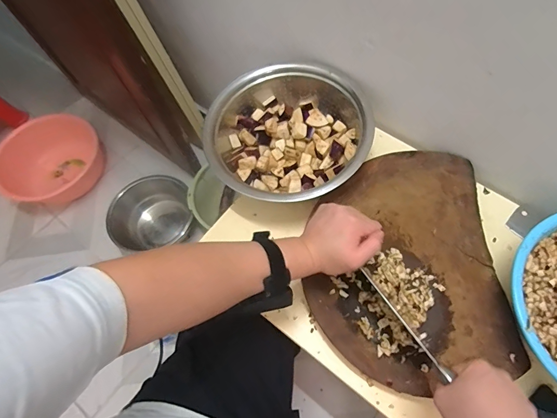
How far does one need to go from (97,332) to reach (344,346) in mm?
320

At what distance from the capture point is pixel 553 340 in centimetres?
39.1

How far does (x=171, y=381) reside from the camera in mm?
505

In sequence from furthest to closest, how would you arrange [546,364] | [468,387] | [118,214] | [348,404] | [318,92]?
[118,214] > [348,404] > [318,92] > [546,364] > [468,387]

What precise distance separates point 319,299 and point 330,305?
0.060 ft

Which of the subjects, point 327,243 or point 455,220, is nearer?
point 327,243

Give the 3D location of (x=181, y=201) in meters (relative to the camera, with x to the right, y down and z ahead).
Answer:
(-0.328, -0.026, 1.222)

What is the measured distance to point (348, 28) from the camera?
117.6cm

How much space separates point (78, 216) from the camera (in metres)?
1.239

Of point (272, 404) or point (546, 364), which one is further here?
point (272, 404)

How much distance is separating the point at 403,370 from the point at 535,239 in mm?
249

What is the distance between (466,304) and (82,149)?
1.352 meters

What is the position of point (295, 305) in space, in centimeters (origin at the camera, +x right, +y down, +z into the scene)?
(2.9, 15.3, 54.4)

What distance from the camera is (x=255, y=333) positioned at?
0.526 meters

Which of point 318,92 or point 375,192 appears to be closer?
point 375,192

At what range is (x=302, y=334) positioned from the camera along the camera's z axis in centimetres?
52.4

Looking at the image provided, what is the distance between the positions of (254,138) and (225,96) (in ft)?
0.295

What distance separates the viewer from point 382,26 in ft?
3.631

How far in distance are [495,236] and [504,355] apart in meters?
0.189

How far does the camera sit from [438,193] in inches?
21.51

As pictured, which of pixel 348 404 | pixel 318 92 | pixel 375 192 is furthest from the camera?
pixel 348 404

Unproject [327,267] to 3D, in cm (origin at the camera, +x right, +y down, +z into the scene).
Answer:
(6.2, 7.3, 42.9)

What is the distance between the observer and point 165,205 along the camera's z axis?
1.211 meters
